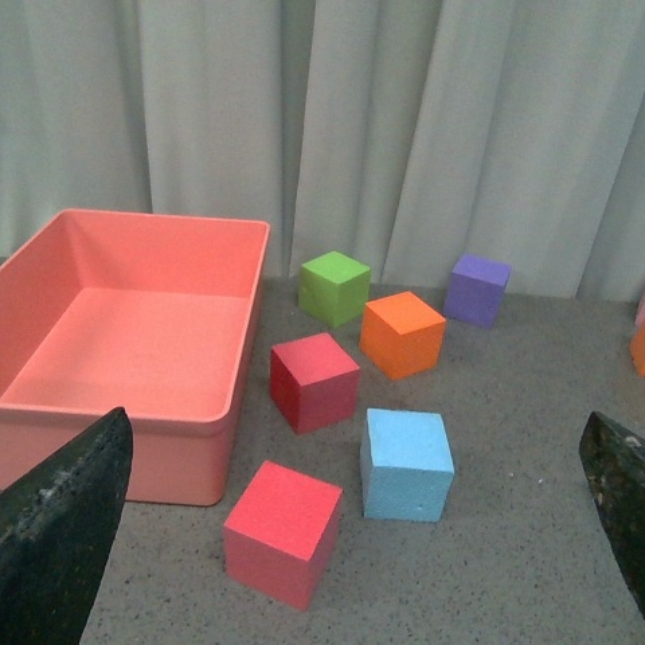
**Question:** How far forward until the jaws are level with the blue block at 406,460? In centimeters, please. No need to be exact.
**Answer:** 21 cm in the pointing direction.

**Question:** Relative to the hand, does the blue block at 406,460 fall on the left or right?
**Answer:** Pretty sure it's right.

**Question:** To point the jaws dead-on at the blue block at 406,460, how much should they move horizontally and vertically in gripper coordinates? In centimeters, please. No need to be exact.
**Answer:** It's 7 cm right and 20 cm down in the gripper's frame.

